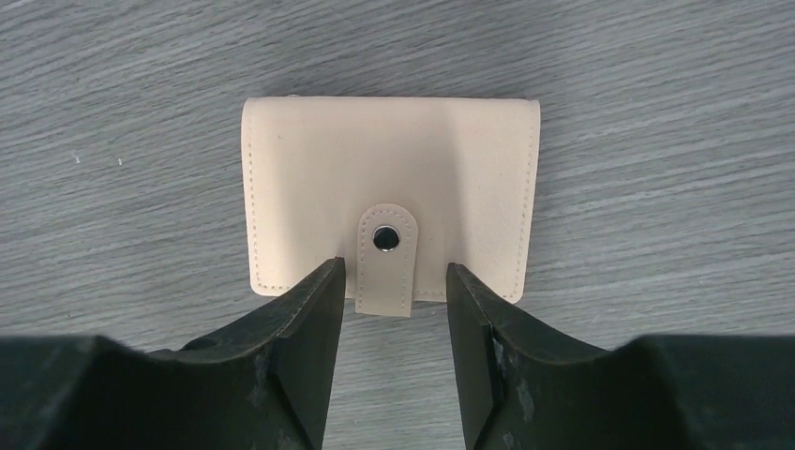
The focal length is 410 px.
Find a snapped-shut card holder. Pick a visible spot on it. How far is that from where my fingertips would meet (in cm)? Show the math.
Where the fingertips would meet: at (391, 272), depth ≈ 14.9 cm
Snapped-shut card holder: at (309, 170), depth ≈ 14.3 cm
Forward = object depth - fingertip depth = 14.3 - 14.9 = -0.6 cm
Right of the fingertips ≈ -2.9 cm
Down from the fingertips ≈ -3.7 cm
Straight-line distance = √(forward² + right² + down²) = √((-0.6)² + (-2.9)² + (-3.7)²) = 4.7 cm
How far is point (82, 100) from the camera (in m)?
0.174
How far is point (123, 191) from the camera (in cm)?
18.0
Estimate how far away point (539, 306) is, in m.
0.165
